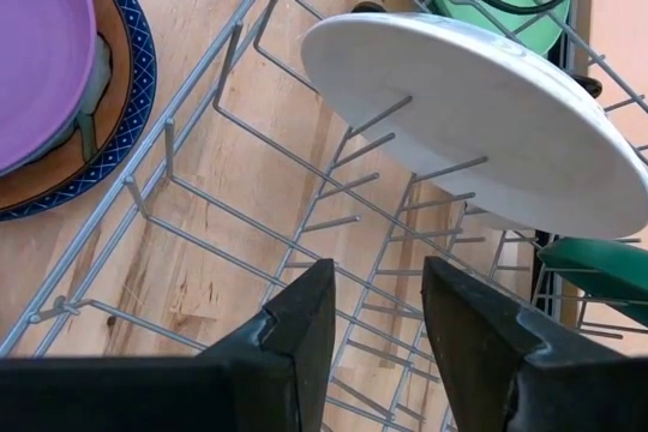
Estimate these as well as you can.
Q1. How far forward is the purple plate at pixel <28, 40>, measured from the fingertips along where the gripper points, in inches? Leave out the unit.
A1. 6.7

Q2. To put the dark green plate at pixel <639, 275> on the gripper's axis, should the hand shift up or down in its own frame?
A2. down

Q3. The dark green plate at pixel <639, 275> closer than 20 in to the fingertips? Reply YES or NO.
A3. YES

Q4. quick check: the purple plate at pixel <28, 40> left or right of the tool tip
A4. left

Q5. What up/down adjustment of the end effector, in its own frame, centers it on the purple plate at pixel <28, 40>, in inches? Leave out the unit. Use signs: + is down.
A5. -2.9

